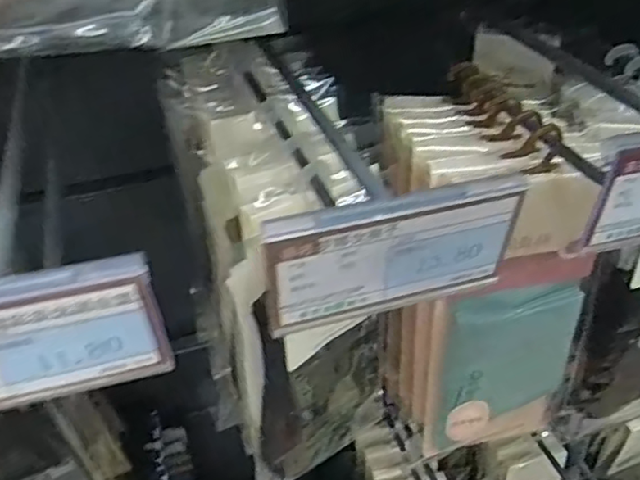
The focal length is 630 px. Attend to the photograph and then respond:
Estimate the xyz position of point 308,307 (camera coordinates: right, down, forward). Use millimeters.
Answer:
(-3, 21, 192)

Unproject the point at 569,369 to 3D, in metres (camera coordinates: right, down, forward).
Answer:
(0.166, 0.086, 0.402)

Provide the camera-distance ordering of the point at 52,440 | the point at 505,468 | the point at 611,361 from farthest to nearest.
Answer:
1. the point at 505,468
2. the point at 611,361
3. the point at 52,440

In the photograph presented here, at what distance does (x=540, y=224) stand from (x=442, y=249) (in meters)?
0.154

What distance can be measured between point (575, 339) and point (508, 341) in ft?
0.168

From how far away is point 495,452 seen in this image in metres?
0.556

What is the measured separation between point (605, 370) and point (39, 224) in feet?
1.223

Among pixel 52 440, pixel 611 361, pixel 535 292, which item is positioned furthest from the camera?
pixel 611 361

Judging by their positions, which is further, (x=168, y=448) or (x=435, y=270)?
(x=168, y=448)

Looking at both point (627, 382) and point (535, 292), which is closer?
point (535, 292)

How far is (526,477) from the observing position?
0.559 metres

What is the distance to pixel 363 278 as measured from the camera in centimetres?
19.1

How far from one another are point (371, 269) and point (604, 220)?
8.4 cm

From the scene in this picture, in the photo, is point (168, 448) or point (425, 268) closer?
point (425, 268)

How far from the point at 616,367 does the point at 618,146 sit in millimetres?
254

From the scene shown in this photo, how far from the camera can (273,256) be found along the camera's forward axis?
17.4 centimetres

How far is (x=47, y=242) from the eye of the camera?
1.316 feet

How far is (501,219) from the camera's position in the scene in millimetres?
191

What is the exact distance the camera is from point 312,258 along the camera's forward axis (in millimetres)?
178

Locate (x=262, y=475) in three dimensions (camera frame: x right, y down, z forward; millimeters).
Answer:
(-35, 144, 372)

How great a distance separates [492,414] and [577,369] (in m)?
0.064

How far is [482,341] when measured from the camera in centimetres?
36.8

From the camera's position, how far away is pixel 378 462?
1.823ft
